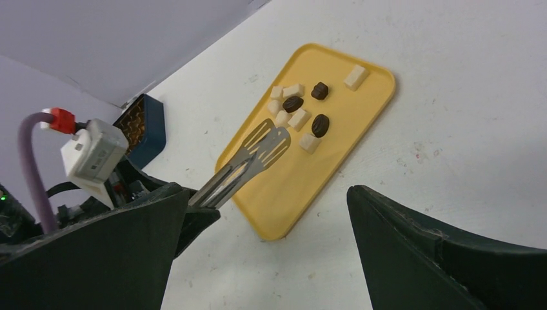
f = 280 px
- Consider the cream cube near column 358, row 75. Is the yellow tray near column 274, row 198 to its right or its left in the image?
- left
- Is it true that advancing the gripper 12 cm would make its fingertips undershoot the yellow tray near column 274, row 198? (yes/no)
- yes
- To put the cream cube near column 358, row 75 at the yellow tray near column 274, row 198, which way in the frame must it move? Answer with up or down.
- down
- Assess: does a 12 cm forward motion of the gripper leave the fingertips short of the cream cube near column 358, row 75? (yes/no)
- yes
